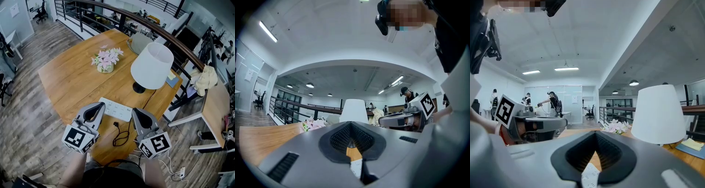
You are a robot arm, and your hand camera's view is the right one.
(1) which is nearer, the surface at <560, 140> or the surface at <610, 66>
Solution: the surface at <560, 140>
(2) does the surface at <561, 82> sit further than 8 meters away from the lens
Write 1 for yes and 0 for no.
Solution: 0
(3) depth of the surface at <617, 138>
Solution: It's 0.07 meters away.
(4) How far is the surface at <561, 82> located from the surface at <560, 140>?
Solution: Roughly 4.73 meters.
